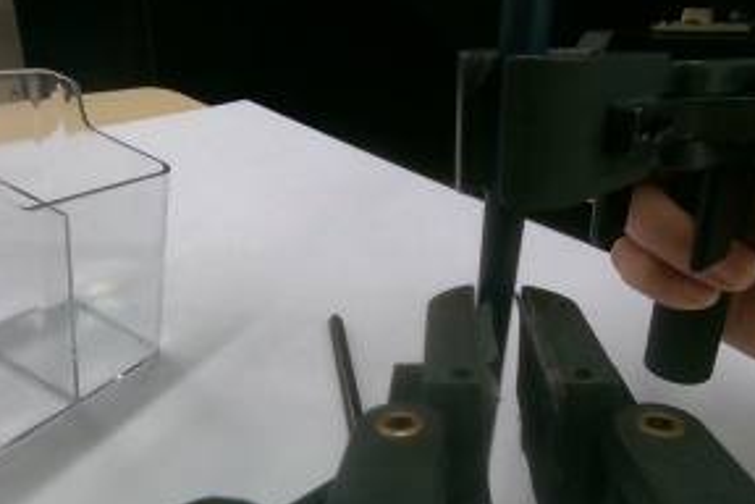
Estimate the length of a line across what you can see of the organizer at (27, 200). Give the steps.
True size ≈ 12.4 cm
Opposite edges: (27, 72), (27, 434)
Size in pixels = 434 − 72 = 362 px
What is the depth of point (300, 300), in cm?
30.3
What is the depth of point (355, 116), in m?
0.889
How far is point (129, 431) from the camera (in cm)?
20.6
